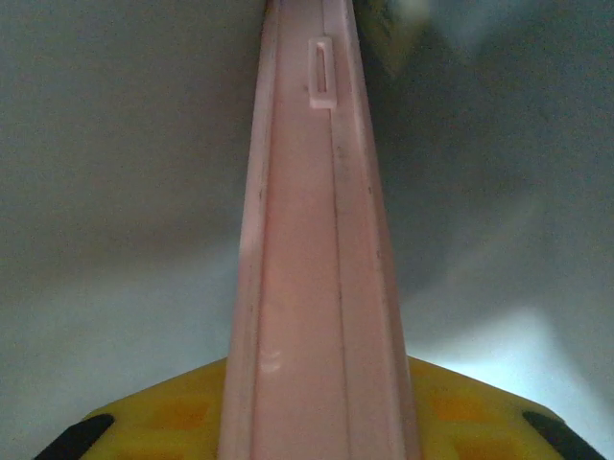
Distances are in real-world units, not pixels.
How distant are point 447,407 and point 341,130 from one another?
0.200 feet

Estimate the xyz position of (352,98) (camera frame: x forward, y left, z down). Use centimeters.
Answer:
(9.2, -1.1, -3.3)

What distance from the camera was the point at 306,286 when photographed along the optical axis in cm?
6.9

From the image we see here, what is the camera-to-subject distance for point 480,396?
0.068 m

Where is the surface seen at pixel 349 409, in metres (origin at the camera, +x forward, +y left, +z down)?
(0.059, -0.007, 0.027)

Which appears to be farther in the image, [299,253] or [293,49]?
[293,49]

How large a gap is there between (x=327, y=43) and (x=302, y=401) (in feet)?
0.288

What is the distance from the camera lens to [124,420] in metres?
0.062

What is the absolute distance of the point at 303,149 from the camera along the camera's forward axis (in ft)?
0.278

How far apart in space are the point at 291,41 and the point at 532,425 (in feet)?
0.336

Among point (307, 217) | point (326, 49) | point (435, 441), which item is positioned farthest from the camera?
point (326, 49)

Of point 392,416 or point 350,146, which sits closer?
point 392,416

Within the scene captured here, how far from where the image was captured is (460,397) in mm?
69

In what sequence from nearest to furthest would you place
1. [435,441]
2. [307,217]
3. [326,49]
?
1. [435,441]
2. [307,217]
3. [326,49]

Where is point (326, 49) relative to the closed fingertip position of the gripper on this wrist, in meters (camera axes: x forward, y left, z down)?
(0.006, -0.003, -0.083)

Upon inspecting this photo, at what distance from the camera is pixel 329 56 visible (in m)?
0.098

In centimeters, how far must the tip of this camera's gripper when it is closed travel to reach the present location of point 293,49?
8.5

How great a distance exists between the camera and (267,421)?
0.058 m

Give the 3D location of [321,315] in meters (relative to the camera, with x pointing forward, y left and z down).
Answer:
(0.066, -0.003, 0.014)

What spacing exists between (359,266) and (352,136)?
3.2 centimetres

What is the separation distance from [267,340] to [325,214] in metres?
0.027

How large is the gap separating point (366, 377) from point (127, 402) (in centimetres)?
4.3

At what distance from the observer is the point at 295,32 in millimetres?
106

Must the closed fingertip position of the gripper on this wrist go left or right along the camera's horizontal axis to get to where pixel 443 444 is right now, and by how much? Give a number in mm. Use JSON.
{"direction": "right", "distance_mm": 18}

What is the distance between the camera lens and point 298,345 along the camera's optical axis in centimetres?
6.4

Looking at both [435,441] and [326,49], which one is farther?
[326,49]
